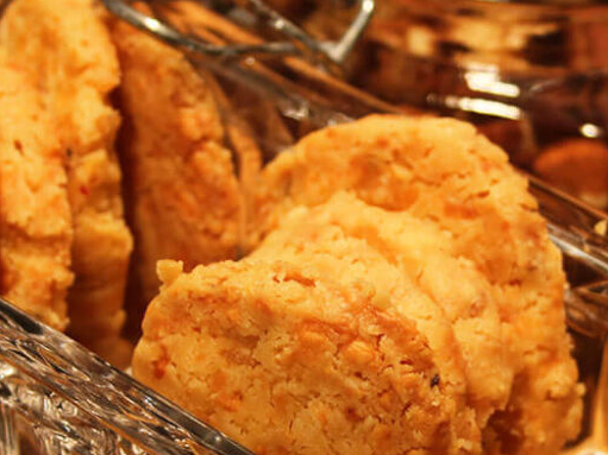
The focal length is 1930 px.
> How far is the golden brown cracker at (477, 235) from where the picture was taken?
28.0 centimetres
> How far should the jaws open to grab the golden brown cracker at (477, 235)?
5.6 centimetres
